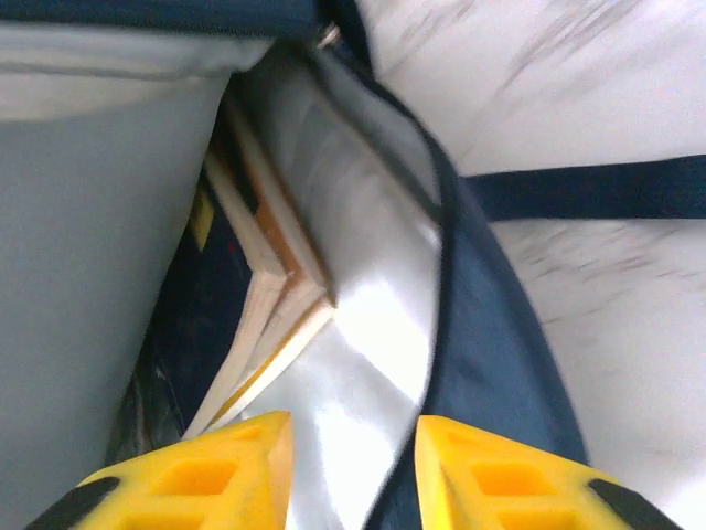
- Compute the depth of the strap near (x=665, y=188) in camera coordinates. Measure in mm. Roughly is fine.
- The distance between the lens and the strap near (x=665, y=188) is 174 millimetres.
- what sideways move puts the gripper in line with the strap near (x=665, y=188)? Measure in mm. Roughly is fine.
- The off-center distance of the strap near (x=665, y=188) from the gripper centerline is 125 millimetres right.
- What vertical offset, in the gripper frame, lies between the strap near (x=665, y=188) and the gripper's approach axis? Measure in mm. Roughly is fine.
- Relative to where the jaws point in the wrist view, the strap near (x=665, y=188) is 29 millimetres up.
